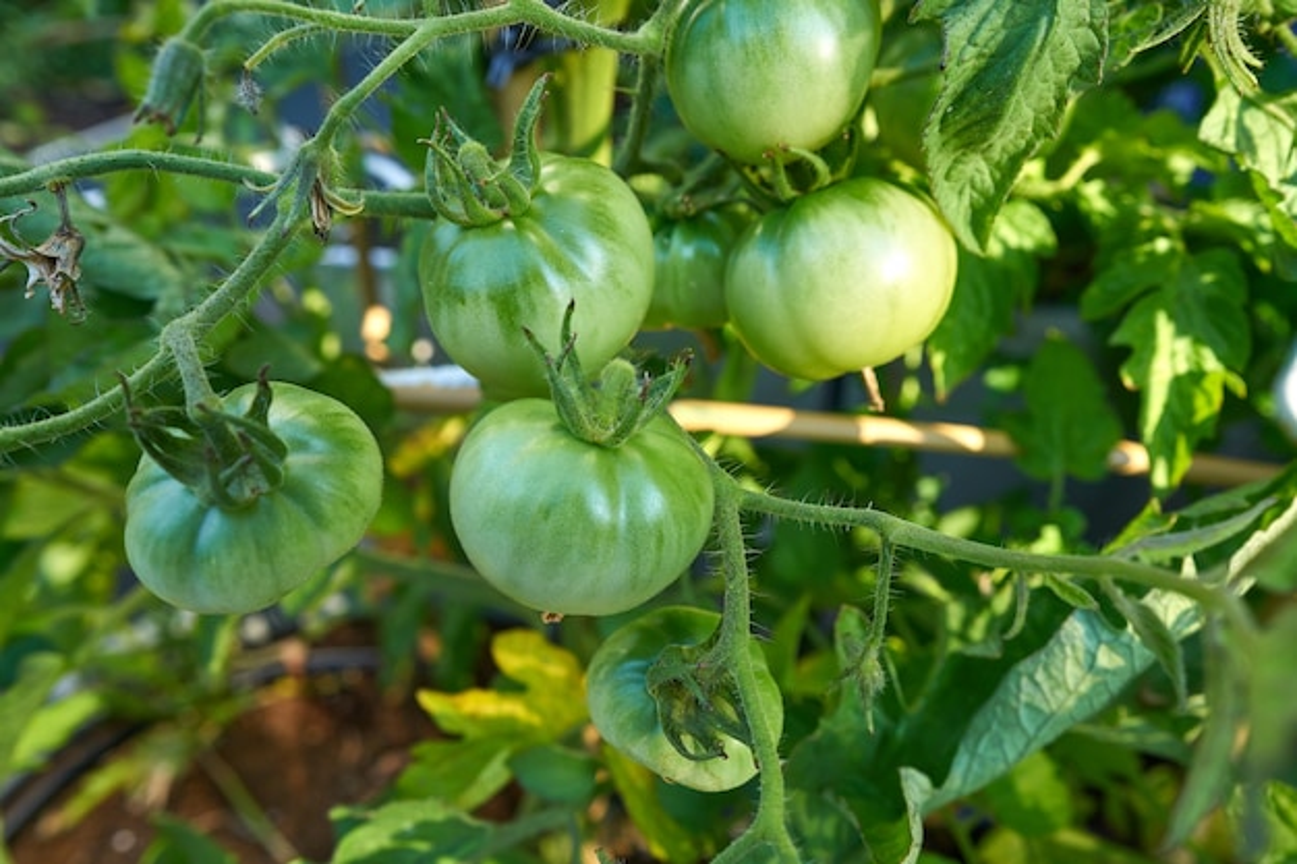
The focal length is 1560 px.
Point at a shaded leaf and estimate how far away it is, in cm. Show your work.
Position in the image: (1186, 357)
Endpoints: (1155, 490), (1211, 249)
Size in pixels = √((1211 − 1155)² + (490 − 249)²) = 247 px
True size ≈ 8.4 cm
Distance = focal length × true size / size in pixels = 1560 × 8.4 / 247 = 53.1 cm
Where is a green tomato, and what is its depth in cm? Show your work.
Position in the image: (577, 510)
Endpoints: (450, 492), (709, 529)
Size in pixels = √((709 − 450)² + (529 − 492)²) = 262 px
True size ≈ 6.4 cm
Distance = focal length × true size / size in pixels = 1560 × 6.4 / 262 = 38.1 cm
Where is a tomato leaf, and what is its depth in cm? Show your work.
Position in the image: (1053, 693)
Endpoints: (925, 802), (1177, 595)
Size in pixels = √((1177 − 925)² + (802 − 595)²) = 326 px
True size ≈ 9.8 cm
Distance = focal length × true size / size in pixels = 1560 × 9.8 / 326 = 46.9 cm
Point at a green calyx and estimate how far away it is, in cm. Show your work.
Position in the image: (608, 392)
Endpoints: (525, 334), (661, 411)
Size in pixels = √((661 − 525)² + (411 − 334)²) = 156 px
True size ≈ 3.8 cm
Distance = focal length × true size / size in pixels = 1560 × 3.8 / 156 = 38.0 cm
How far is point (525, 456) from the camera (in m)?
0.377
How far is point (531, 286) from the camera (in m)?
0.396
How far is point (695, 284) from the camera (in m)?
0.475
